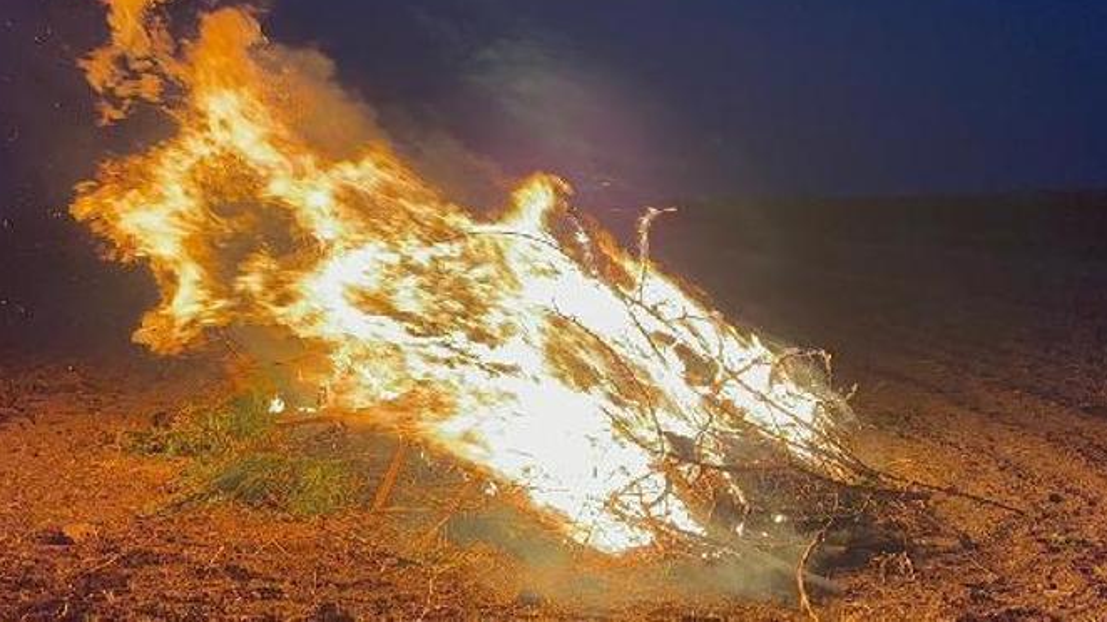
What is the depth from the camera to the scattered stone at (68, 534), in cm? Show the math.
Edges: (40, 540), (97, 528)
Actual size across the view ≈ 30.7 cm
Apparent size = √((97 - 40)² + (540 - 528)²) = 58 px
Focal length ≈ 1070 px
Depth = focal length × actual size / apparent size = 1070 × 30.7 / 58 = 566.4 cm
